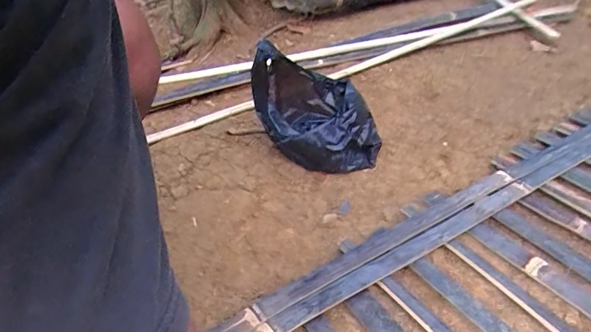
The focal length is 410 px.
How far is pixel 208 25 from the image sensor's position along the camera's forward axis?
3.764ft

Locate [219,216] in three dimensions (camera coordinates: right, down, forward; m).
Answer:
(-0.120, 0.079, 0.637)

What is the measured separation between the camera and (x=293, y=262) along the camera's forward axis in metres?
0.565

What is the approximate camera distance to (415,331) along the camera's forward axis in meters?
0.461

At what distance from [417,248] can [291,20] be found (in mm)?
928

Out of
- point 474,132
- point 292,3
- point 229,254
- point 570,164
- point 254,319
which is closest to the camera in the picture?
point 254,319

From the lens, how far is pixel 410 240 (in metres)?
0.546

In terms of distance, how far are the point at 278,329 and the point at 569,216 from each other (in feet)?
1.419

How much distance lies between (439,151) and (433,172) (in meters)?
0.065

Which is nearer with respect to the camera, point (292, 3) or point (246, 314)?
point (246, 314)

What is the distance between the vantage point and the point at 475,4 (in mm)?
1217

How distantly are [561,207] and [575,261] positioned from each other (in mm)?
102

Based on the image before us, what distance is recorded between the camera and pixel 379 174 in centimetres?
69.1

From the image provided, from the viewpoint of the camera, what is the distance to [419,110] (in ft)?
2.768

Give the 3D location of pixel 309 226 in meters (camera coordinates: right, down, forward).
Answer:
(0.022, 0.092, 0.618)

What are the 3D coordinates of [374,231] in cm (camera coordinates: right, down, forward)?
(11.4, 9.5, 58.7)

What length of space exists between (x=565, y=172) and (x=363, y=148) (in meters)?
0.310

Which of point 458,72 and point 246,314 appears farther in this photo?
point 458,72

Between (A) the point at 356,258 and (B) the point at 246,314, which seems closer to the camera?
(B) the point at 246,314

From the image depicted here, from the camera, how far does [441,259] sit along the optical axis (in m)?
0.550

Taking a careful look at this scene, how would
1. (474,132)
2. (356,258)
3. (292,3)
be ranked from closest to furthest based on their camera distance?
1. (356,258)
2. (474,132)
3. (292,3)

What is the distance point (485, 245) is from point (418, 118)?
344 mm

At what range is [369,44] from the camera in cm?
106.8
